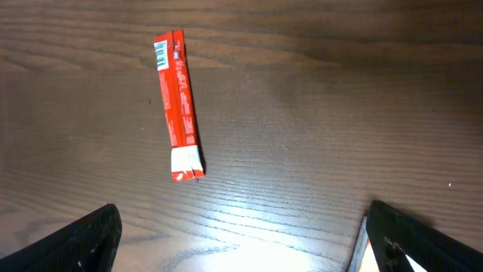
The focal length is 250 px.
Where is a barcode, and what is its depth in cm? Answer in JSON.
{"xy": [160, 45], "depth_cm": 26.0}
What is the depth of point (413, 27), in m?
0.20
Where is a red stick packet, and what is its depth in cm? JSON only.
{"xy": [186, 168], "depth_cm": 25.4}
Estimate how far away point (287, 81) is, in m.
0.23
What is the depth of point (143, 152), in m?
0.27
